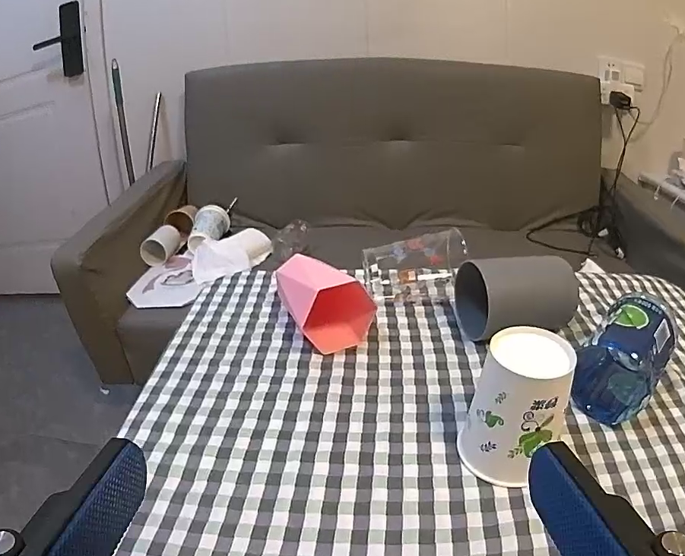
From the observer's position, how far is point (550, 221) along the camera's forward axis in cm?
119.4

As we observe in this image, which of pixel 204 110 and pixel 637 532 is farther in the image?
pixel 204 110

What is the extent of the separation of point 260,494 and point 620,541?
0.235m

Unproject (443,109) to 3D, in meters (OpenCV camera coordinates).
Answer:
(0.262, -0.441, 1.148)

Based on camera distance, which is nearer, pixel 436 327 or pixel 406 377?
pixel 406 377

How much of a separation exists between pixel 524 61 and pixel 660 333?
43.88 inches

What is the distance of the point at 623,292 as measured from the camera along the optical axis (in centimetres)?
47.4

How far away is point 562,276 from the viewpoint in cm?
38.3

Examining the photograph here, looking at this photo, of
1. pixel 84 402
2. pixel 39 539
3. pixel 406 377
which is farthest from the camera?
pixel 84 402

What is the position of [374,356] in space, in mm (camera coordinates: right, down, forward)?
(27, 65, 386)

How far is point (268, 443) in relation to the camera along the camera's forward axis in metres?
0.297

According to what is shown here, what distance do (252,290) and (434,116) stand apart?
2.807ft

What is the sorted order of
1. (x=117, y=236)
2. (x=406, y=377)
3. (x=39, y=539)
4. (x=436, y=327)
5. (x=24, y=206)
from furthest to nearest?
(x=24, y=206)
(x=117, y=236)
(x=436, y=327)
(x=406, y=377)
(x=39, y=539)

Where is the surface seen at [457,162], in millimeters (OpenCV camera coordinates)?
(299, -306, 1178)

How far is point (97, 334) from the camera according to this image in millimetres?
878

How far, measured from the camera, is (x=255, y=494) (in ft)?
0.848

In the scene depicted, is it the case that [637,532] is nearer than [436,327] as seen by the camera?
Yes

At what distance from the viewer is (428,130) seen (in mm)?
1166

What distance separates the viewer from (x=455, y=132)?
1.160 m

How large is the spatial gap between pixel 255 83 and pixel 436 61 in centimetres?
48.0

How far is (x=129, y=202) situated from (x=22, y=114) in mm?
758

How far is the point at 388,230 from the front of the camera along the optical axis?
1.207 m

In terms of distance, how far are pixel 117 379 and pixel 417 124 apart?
95.9 cm
